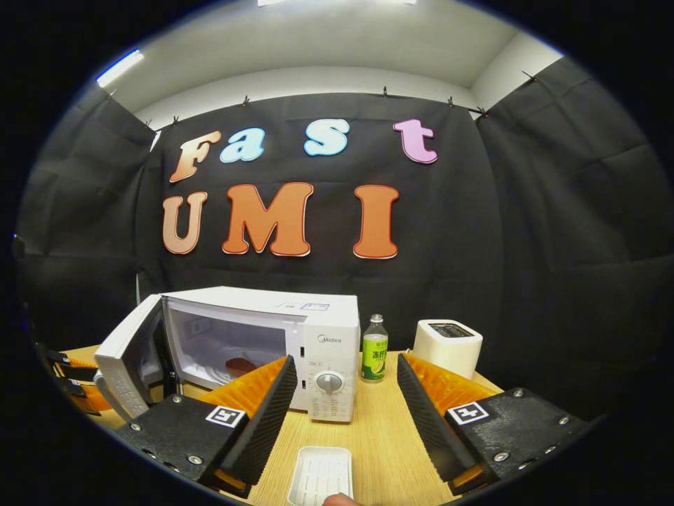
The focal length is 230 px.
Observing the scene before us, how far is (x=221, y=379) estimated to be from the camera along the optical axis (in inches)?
14.66

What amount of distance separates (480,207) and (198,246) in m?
1.191

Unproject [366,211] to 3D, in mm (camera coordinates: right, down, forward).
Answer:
(107, -168, 784)

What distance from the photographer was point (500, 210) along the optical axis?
0.742 metres

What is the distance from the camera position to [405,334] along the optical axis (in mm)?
742

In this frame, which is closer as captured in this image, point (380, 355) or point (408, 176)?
point (380, 355)

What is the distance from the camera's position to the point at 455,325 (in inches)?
19.01

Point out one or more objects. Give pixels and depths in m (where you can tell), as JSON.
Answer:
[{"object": "green bottle", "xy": [374, 349], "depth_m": 0.468}, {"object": "empty white tray", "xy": [320, 474]}, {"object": "microwave oven", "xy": [286, 351]}, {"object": "counter", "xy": [377, 436]}, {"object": "toaster", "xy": [448, 345], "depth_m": 0.376}]

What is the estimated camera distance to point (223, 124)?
0.877 meters

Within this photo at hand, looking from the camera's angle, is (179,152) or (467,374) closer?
(467,374)

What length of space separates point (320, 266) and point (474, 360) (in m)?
0.592

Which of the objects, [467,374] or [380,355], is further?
[380,355]

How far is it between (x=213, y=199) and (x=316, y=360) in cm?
85.3

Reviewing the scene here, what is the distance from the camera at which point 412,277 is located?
0.758 meters

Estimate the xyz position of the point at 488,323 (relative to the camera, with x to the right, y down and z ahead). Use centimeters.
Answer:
(60.6, 31.8, 70.3)

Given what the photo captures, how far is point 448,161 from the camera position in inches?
30.84

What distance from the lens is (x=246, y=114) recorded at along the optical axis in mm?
873

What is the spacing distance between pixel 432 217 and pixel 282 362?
2.561 ft
